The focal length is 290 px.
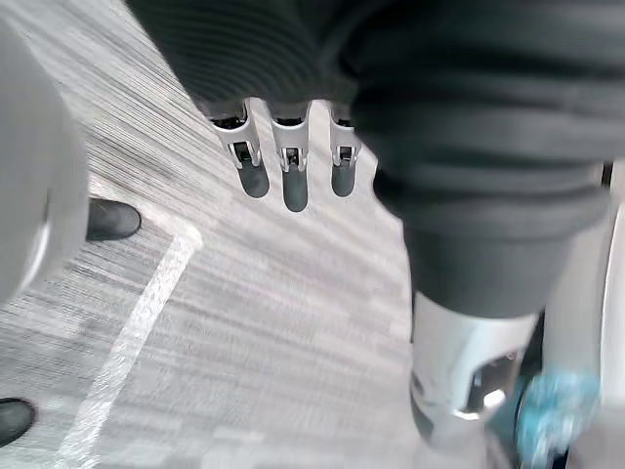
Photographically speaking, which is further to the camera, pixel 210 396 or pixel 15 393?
pixel 210 396

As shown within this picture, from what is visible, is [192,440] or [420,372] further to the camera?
[192,440]

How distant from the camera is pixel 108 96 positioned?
48.6cm

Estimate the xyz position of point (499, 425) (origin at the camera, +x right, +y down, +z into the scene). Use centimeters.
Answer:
(47.6, 48.8, 78.8)

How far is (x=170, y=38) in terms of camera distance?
0.213 feet

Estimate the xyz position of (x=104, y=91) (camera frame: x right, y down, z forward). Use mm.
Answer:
(-355, -247, 483)

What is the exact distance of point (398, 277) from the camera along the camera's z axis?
0.82m

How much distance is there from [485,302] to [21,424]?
2.076ft

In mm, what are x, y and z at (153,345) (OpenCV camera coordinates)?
(-290, 178, 513)

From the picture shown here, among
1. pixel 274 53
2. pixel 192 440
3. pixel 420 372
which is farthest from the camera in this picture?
pixel 192 440

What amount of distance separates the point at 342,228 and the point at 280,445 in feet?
1.63

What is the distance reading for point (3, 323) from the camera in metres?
0.41

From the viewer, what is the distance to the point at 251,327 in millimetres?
602

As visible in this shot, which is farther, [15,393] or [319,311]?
[319,311]

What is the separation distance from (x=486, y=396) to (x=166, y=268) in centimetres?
54.8

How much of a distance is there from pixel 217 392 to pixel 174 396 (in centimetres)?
7.5

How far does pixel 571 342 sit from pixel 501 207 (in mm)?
1128

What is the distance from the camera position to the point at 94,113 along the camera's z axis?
47.5 cm

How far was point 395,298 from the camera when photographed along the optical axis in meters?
0.81

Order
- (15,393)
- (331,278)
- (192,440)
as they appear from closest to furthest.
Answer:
1. (15,393)
2. (192,440)
3. (331,278)

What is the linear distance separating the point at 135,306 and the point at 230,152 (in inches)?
18.49

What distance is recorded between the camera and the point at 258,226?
24.10 inches

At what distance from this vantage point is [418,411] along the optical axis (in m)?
0.10
